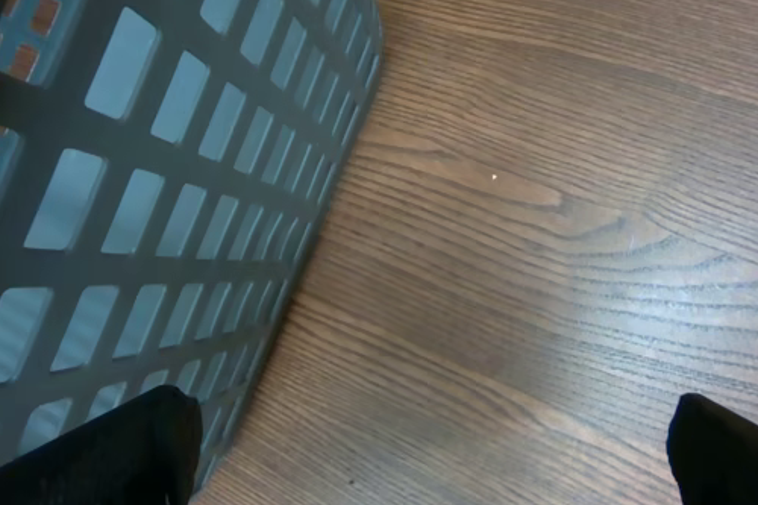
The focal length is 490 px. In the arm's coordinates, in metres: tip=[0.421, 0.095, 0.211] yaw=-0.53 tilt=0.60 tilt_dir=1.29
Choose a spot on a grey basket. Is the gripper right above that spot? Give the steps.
Grey basket: at (162, 105)
Going straight down, the gripper lands at: (485, 340)
Gap right in the picture ≈ -0.081 m
Gap up in the picture ≈ 0.078 m
Picture right, in the arm's axes = (cos(yaw), sin(yaw)) = (cos(-0.53), sin(-0.53)) = (0.863, -0.506)
Picture up, in the arm's axes = (-sin(yaw), cos(yaw)) = (0.506, 0.863)
Move = gap right × picture right + gap up × picture up = -0.081 × (0.863, -0.506) + 0.078 × (0.506, 0.863) = (-0.030, 0.108) m
Target = tip + move = (0.421, 0.095) + (-0.030, 0.108) = (0.391, 0.203) m
Length of the move = √((-0.030)² + 0.108²) = 0.112 m
Lined up (within 0.02 m)? 0.112 ≥ 0.02, so no
